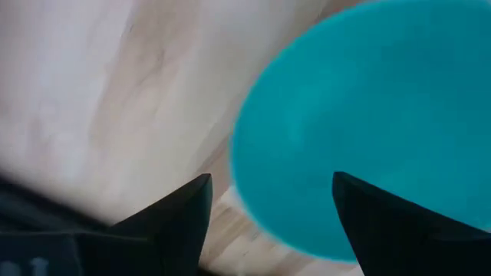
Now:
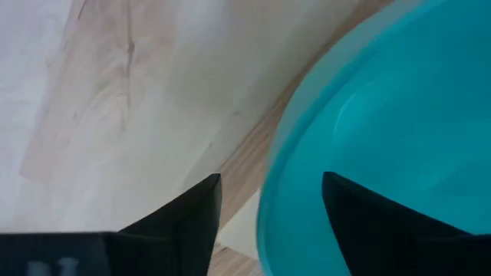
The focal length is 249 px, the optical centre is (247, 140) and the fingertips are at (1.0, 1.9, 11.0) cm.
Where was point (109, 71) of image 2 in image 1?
[146, 71]
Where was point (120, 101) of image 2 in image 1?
[153, 91]
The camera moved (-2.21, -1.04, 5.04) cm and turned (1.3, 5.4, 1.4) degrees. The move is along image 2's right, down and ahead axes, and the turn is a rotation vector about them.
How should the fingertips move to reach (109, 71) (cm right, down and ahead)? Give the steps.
Match in image 1: (146, 71)
Lens distortion: small
Without the rotation = (146, 71) rotated by (-1.3, -5.4, -1.4) degrees = (117, 77)
Shift in x = 117 - 109 = 8 px, too small to triangulate
Depth ~ 12.5 cm
Right of the camera = (x - centre x) * depth / focal length = (109 - 247) * 12.5 / 249 = -6.9 cm
Down from the camera = (y - centre y) * depth / focal length = (71 - 140) * 12.5 / 249 = -3.5 cm
Offset = (right, down, depth) - fingertips = (-6.9, -3.5, 12.5) - (1.0, 1.9, 11.0) = (-7.9, -5.4, 1.5) cm
Between the fingers? no
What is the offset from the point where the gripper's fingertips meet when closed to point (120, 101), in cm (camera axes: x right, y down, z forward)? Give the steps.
Match in image 1: (153, 91)
Lens distortion: small
Without the rotation = (153, 91) rotated by (-1.3, -5.4, -1.4) degrees = (124, 98)
Shift in x = 124 - 120 = 4 px, too small to triangulate
Depth ~ 13.3 cm
Right of the camera = (x - centre x) * depth / focal length = (120 - 247) * 13.3 / 249 = -6.8 cm
Down from the camera = (y - centre y) * depth / focal length = (101 - 140) * 13.3 / 249 = -2.1 cm
Offset = (right, down, depth) - fingertips = (-6.8, -2.1, 13.3) - (1.0, 1.9, 11.0) = (-7.8, -4.0, 2.3) cm
Between the fingers? no
